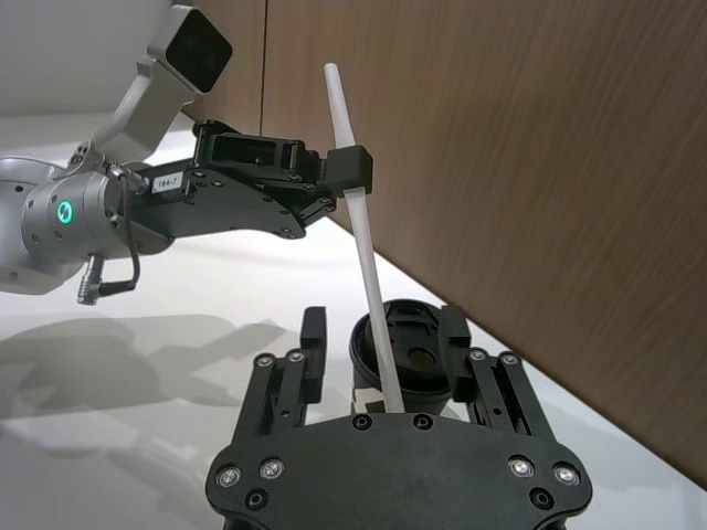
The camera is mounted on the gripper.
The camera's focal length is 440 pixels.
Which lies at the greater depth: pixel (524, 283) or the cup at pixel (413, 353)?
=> pixel (524, 283)
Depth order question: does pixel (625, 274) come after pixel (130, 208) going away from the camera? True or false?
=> true
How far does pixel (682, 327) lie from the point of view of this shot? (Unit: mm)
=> roughly 343mm
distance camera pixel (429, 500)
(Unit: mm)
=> roughly 99mm
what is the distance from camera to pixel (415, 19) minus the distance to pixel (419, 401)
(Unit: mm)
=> roughly 172mm
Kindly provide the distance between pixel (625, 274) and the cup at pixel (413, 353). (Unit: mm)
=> roughly 208mm
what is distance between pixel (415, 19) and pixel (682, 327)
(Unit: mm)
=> roughly 386mm
